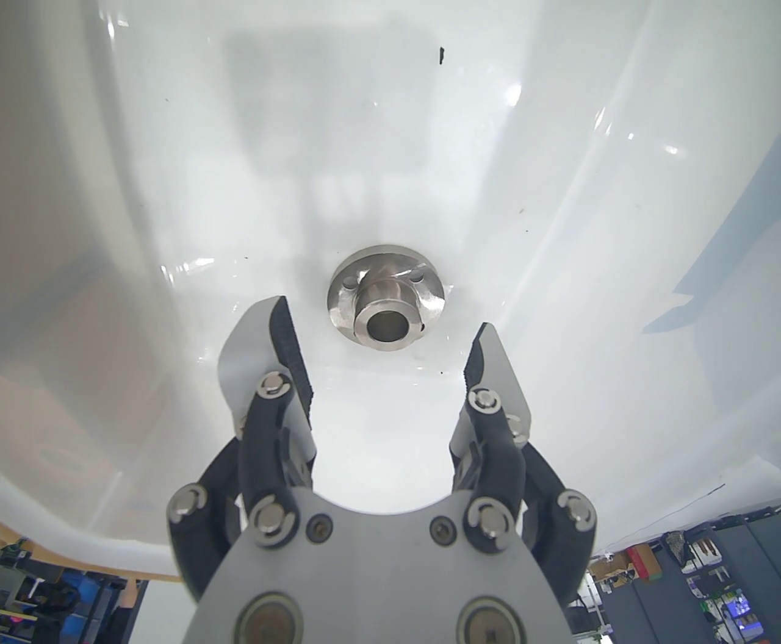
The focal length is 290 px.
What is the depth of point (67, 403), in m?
0.093
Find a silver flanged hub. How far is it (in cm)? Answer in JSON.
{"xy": [386, 294], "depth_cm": 12.1}
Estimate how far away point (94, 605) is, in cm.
260.6
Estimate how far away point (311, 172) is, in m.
0.109
